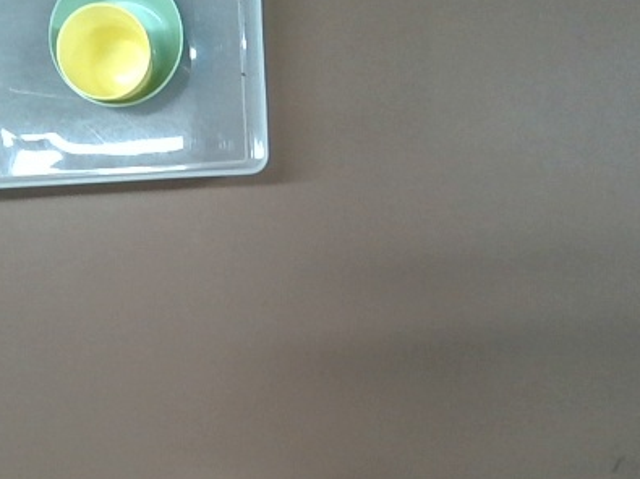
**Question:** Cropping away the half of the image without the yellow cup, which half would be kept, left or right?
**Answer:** Left.

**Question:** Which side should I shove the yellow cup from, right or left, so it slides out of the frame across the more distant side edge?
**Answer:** Left.

